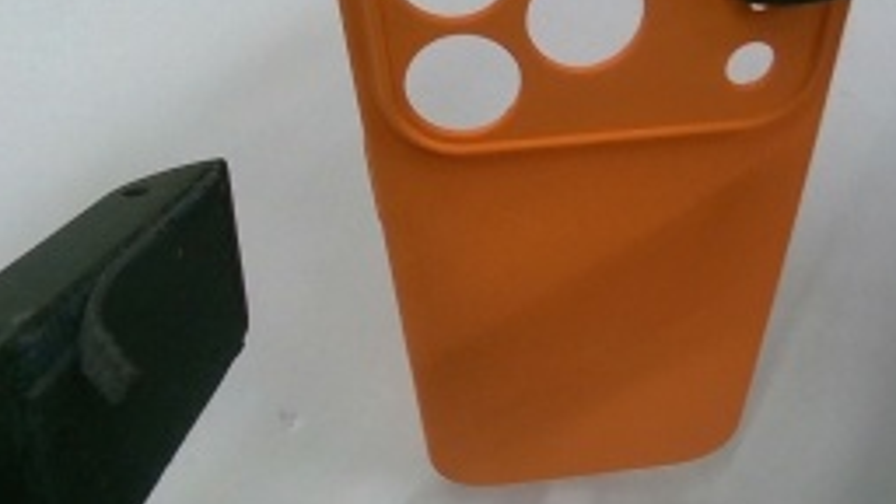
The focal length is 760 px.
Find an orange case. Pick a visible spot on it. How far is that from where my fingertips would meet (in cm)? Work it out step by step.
Where the fingertips would meet: at (604, 218), depth ≈ 11.2 cm
Orange case: at (589, 218), depth ≈ 12.8 cm
Ahead = object depth − fingertip depth = 12.8 − 11.2 = 1.6 cm
Right of the fingertips ≈ -0.1 cm
Down from the fingertips ≈ 0.1 cm
Distance = √(ahead² + right² + down²) = √(1.6² + (-0.1)² + 0.1²) = 1.6 cm
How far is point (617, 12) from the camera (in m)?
0.315
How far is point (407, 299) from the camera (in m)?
0.138
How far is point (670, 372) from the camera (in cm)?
16.0
